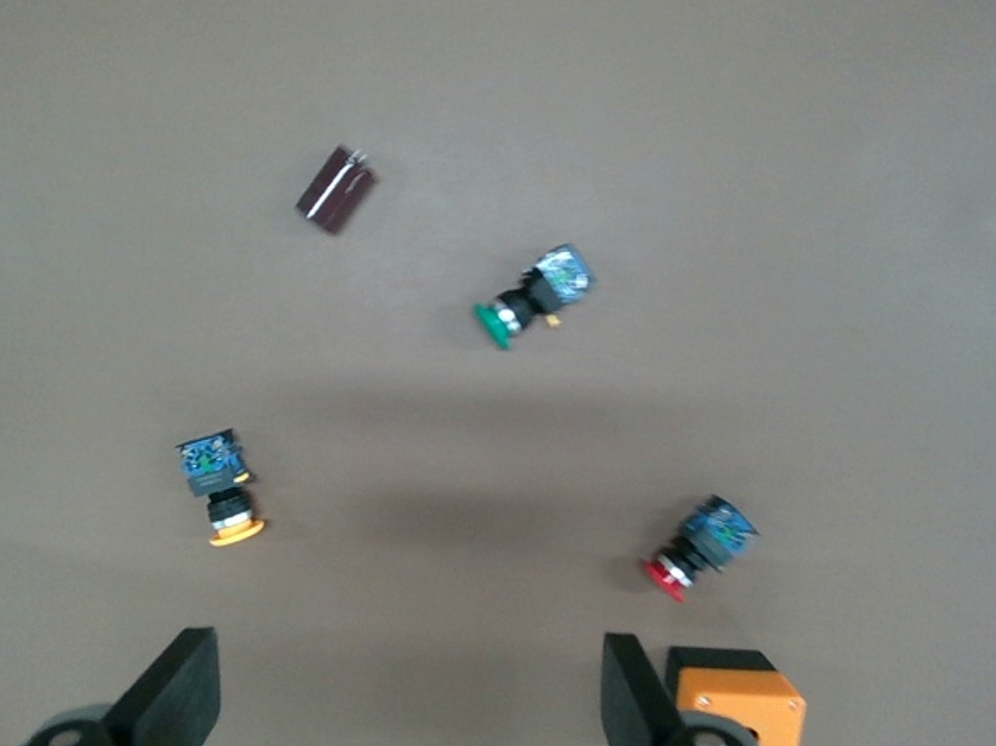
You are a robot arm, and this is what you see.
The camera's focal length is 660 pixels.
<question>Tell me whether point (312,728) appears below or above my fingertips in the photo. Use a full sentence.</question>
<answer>In the photo, point (312,728) is below the fingertips.</answer>
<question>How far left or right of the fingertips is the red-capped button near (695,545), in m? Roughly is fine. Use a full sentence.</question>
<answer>Relative to the jaws, the side-to-side position of the red-capped button near (695,545) is 0.18 m to the right.</answer>
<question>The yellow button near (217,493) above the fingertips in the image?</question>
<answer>Yes.</answer>
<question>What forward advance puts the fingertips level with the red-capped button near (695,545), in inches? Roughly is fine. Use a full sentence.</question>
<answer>Looking down the gripper's axis, the fingertips are behind the red-capped button near (695,545) by 12 in.</answer>
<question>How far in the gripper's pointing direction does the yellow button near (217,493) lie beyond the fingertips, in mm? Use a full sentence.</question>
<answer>To be level with the yellow button near (217,493), the gripper must still advance 302 mm.</answer>
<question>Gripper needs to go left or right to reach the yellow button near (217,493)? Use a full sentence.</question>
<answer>With respect to the fingers, the yellow button near (217,493) is located on the left.</answer>
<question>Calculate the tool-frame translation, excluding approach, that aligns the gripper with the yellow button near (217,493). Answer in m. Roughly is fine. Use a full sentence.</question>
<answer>The sideways and vertical offset from the gripper's axis to the yellow button near (217,493) is 0.16 m to the left and 0.04 m down.</answer>
